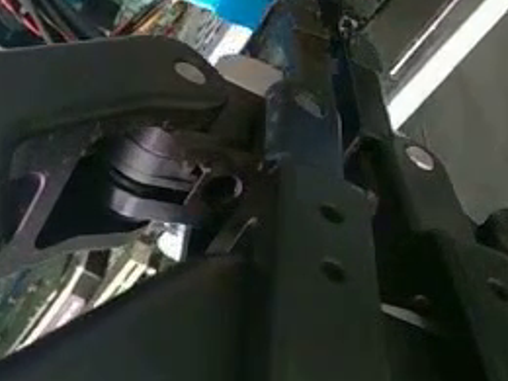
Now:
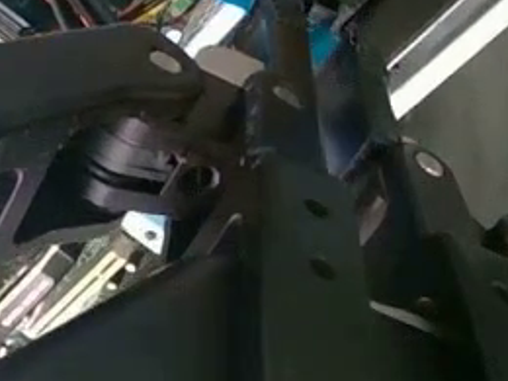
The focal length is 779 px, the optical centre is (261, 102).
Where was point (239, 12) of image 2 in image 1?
[246, 26]
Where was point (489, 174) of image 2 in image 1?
[493, 137]
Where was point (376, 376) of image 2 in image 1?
on the gripper
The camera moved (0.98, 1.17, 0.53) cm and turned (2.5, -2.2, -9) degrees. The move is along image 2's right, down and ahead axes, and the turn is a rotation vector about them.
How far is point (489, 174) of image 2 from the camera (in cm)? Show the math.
Same point in image 1: (493, 137)
Lens distortion: small
With the camera's turn undone = (493, 137) rotated by (-2.5, 2.2, 9) degrees = (516, 211)
Shift in y = 211 - 174 = 37 px
Pixels from centre = 211 - 102 = 109 px
Depth = (focal length · move down - pixels from centre · move ahead) / shift = (779 · 1.17 - 109 · 0.53) / 37 = (911.43 - 57.77) / 37 = 853.66 / 37 = 23.1 cm
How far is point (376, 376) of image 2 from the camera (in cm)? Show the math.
Same point in image 1: it moves with the camera, so can't triangulate
Depth ≈ 7.2 cm
